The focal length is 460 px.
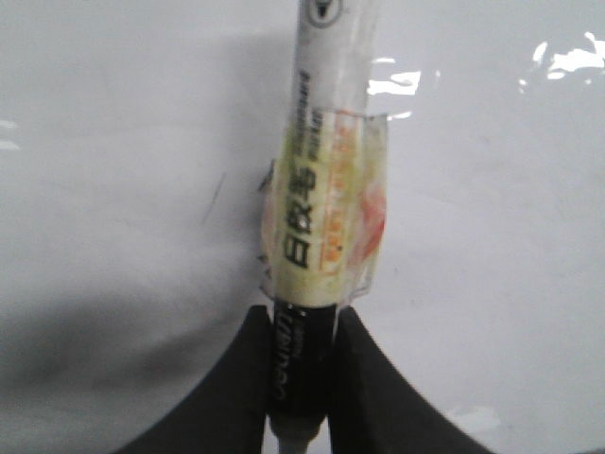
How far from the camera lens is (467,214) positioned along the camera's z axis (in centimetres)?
15.2

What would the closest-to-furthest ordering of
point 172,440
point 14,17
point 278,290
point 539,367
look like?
point 172,440
point 278,290
point 14,17
point 539,367

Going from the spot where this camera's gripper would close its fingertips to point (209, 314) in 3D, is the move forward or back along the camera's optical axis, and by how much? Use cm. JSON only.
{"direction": "forward", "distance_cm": 3.3}

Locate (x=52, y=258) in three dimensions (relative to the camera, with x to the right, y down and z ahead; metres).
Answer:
(-0.073, 0.015, 0.137)

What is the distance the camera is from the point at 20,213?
13.2 centimetres

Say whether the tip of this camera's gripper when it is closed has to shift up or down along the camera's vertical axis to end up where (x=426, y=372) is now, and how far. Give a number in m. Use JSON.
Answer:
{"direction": "down", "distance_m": 0.026}

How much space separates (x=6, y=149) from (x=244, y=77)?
0.07 m

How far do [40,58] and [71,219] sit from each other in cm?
4.4

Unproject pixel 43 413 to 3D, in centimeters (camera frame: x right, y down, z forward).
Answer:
(-8.4, 6.6, 15.1)

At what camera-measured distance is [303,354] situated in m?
0.10

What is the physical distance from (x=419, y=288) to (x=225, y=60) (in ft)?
0.31

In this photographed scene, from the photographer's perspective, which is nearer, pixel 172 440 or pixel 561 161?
pixel 172 440

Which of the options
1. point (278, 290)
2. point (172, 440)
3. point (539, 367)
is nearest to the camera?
point (172, 440)

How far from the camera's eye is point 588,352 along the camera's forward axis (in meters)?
0.18

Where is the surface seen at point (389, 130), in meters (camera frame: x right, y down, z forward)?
(0.026, -0.023, 0.140)

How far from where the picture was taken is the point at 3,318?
0.14 meters

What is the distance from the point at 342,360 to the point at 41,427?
12.0 cm

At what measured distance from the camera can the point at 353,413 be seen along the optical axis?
0.08m

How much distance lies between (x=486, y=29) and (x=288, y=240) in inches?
3.61

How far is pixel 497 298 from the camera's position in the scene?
0.16 m

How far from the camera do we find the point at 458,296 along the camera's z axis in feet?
0.53

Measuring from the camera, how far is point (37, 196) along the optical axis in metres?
0.13

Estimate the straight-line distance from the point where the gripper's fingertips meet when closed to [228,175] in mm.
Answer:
52

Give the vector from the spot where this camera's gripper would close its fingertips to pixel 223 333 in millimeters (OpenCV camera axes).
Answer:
(-26, 8, 36)

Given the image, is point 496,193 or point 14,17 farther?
point 496,193

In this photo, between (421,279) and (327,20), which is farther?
(421,279)

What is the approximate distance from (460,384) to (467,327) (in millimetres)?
23
